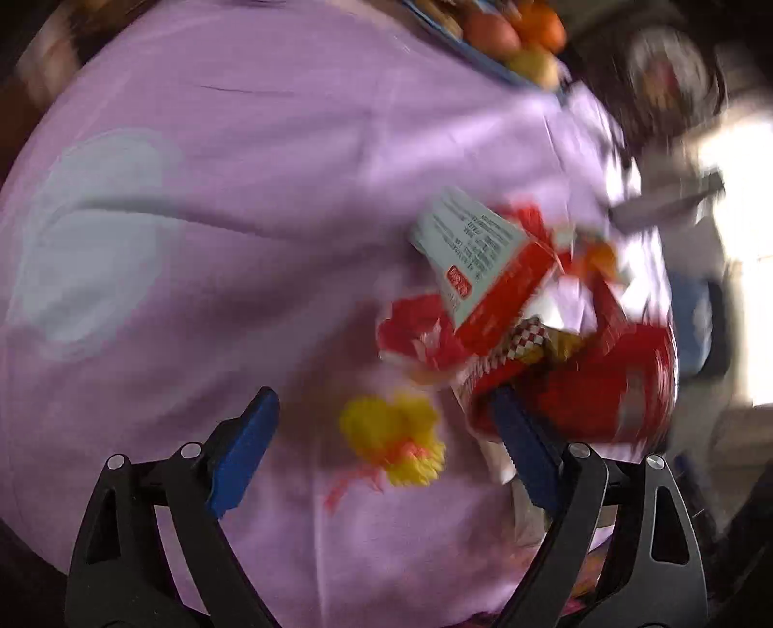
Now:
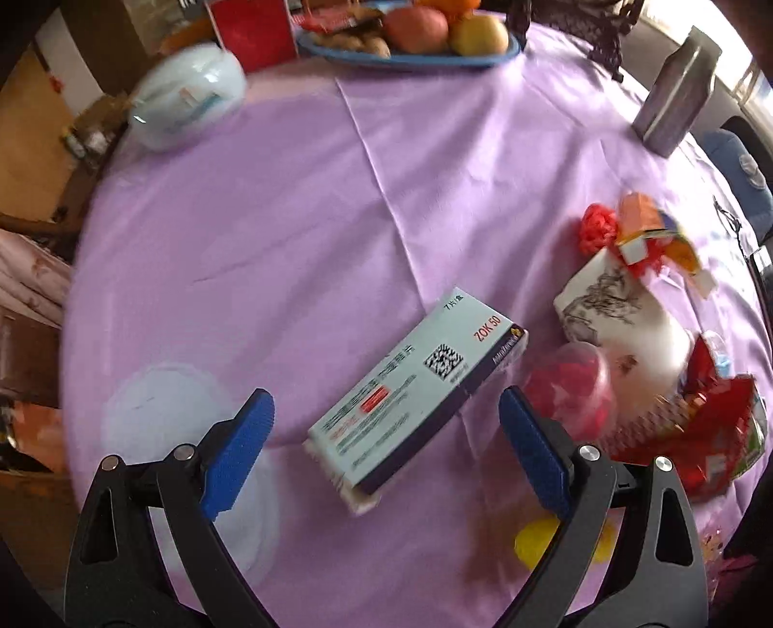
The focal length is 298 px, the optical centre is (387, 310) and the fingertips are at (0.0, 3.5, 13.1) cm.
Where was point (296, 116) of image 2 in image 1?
[355, 30]
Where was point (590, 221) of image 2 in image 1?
[520, 210]
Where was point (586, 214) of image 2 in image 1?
[520, 206]
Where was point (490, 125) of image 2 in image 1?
[491, 120]
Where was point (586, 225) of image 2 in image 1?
[515, 211]
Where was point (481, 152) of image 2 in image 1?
[471, 130]
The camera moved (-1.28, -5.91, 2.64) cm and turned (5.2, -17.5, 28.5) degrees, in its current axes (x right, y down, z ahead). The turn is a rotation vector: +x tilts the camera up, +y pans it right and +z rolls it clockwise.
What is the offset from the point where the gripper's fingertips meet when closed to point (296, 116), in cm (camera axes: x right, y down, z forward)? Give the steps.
Match in image 1: (355, 30)
Lens distortion: too large to triangulate
Depth by eye ≈ 22.7 cm
Right of the camera ≈ -8.5 cm
Down from the camera ≈ -18.1 cm
Offset = (right, down, depth) - fingertips = (-8.5, -18.1, 22.7) - (0.0, 3.5, 13.1) = (-8.5, -21.6, 9.6) cm
Between the fingers? no
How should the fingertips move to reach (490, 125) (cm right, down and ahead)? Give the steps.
Match in image 1: (491, 120)
Lens distortion: too large to triangulate
Depth by eye ≈ 21.1 cm
Right of the camera ≈ 8.9 cm
Down from the camera ≈ -16.0 cm
Offset = (right, down, depth) - fingertips = (8.9, -16.0, 21.1) - (0.0, 3.5, 13.1) = (8.9, -19.5, 8.0) cm
Between the fingers? no
